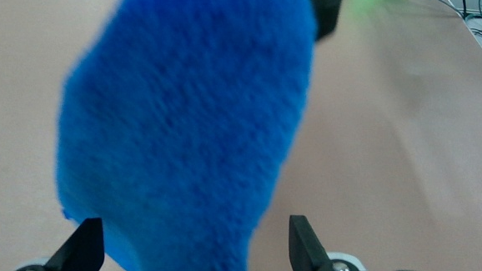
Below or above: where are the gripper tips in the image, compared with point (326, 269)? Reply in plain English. In the image, the gripper tips are above point (326, 269).
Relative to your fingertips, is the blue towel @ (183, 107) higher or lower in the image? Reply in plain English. In the image, the blue towel @ (183, 107) appears higher than the fingertips.
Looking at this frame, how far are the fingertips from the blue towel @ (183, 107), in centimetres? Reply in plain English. Roughly 6.9 cm.
